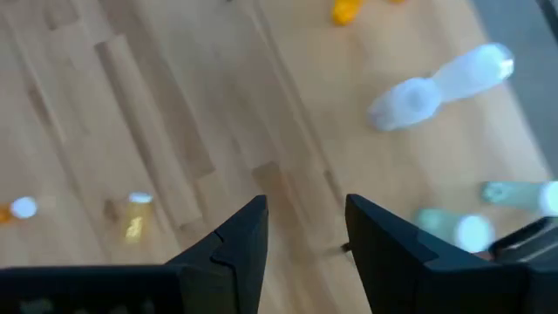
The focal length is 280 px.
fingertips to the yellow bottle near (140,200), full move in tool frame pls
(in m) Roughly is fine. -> 0.20 m left; 0.13 m down; 0.23 m forward
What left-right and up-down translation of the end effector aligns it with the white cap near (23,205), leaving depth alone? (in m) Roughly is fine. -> 0.35 m left; 0.13 m down
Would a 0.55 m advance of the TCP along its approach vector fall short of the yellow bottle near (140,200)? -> nope
